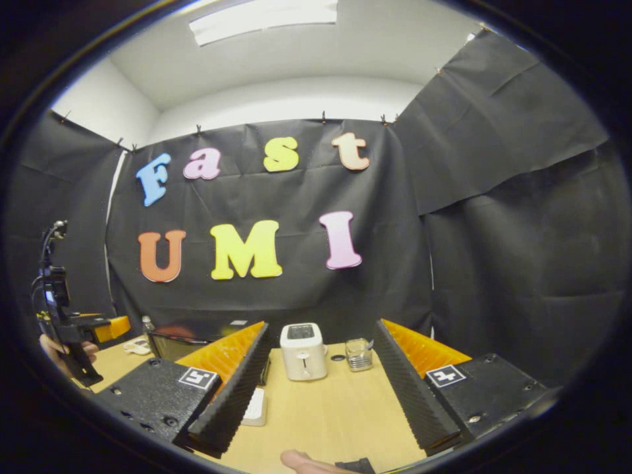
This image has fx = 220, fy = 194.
Comparing the toaster at column 302, row 351 and the point at column 193, row 237, the more distant object is the point at column 193, row 237.
The distance from the camera to the point at column 234, row 121 is 1.138 m.
Between the point at column 469, row 299 and the point at column 406, row 197, the one that comes first in depth is the point at column 469, row 299.
The camera is separated from the point at column 318, row 193 by 1.015 m.
The photo places the point at column 212, row 221 at a depth of 0.977 m.
The z-distance from the camera to the point at column 390, row 136 is 1.094 m.
